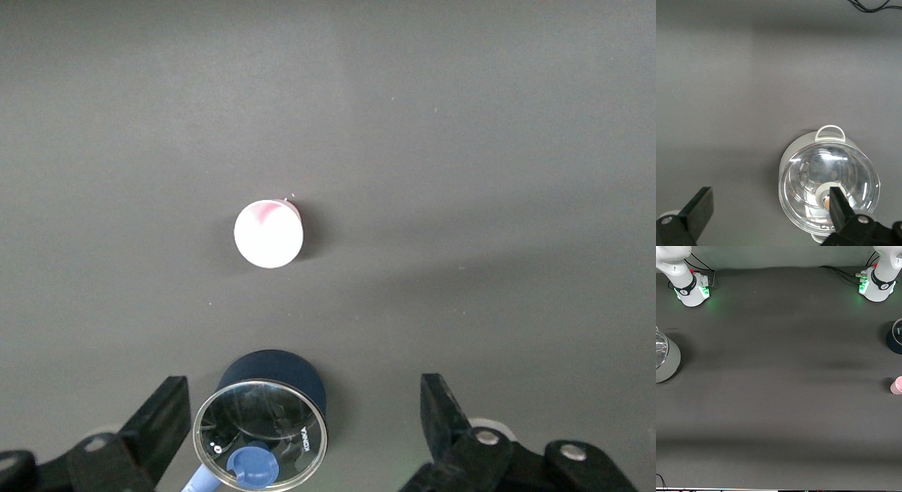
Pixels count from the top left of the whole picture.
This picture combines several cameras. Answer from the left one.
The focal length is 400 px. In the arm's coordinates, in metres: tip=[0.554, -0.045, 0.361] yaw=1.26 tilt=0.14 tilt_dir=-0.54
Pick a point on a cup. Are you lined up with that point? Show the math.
Cup: at (269, 234)
Spot straight below the gripper: (332, 234)
Error right in the image ≈ -0.068 m
Error up in the image ≈ 0.015 m
Image right, in the arm's axes = (cos(yaw), sin(yaw)) = (cos(1.26), sin(1.26)) = (0.306, 0.952)
Image up, in the arm's axes = (-sin(yaw), cos(yaw)) = (-0.952, 0.306)
Move = error right · image right + error up · image up = -0.068 · (0.306, 0.952) + 0.015 · (-0.952, 0.306) = (-0.035, -0.060) m
Target = tip + move = (0.554, -0.045) + (-0.035, -0.060) = (0.519, -0.105) m
Distance to move = √((-0.035)² + (-0.060)²) = 0.069 m
Lined up (within 0.02 m)? 0.069 ≥ 0.02, so no
